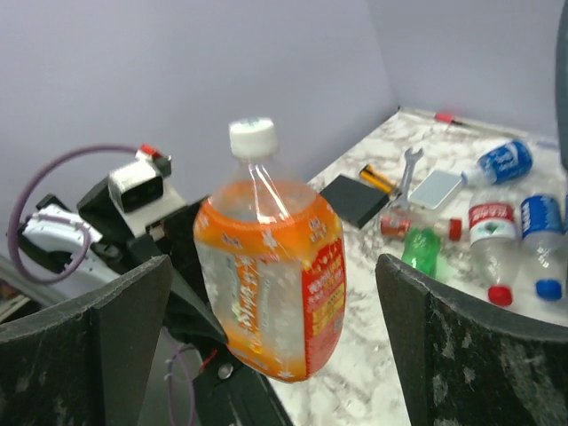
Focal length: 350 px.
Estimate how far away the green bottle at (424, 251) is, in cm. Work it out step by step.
Actual span ≈ 5.5 cm
Endpoints: (405, 247), (438, 254)
Apparent span = √((438 - 405)² + (254 - 247)²) = 34 px
Depth = focal length · actual span / apparent span = 350 · 5.5 / 34 = 56.6 cm
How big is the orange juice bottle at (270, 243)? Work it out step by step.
Actual span ≈ 19.4 cm
Endpoints: (240, 120), (304, 379)
Apparent span = √((304 - 240)² + (379 - 120)²) = 267 px
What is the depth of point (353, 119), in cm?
101.4
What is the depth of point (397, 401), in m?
0.499
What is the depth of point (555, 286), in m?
0.472
